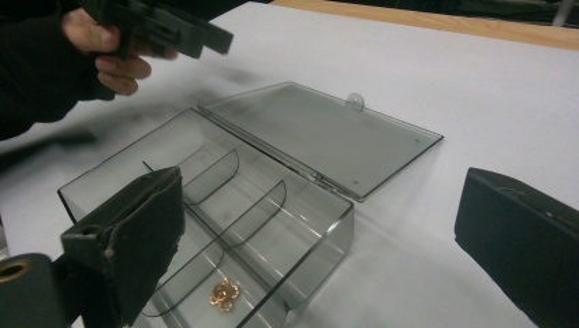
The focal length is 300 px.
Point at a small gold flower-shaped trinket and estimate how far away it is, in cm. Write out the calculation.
Pixel: (223, 293)
Edges: (213, 290), (234, 300)
Size in the image = sqrt((234 - 213)^2 + (300 - 290)^2) = 23 px
True size: about 1.5 cm
Depth = focal length * true size / size in the image = 300 * 1.5 / 23 = 19.6 cm
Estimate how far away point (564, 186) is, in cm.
19.7
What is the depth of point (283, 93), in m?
0.342
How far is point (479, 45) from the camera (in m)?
0.339
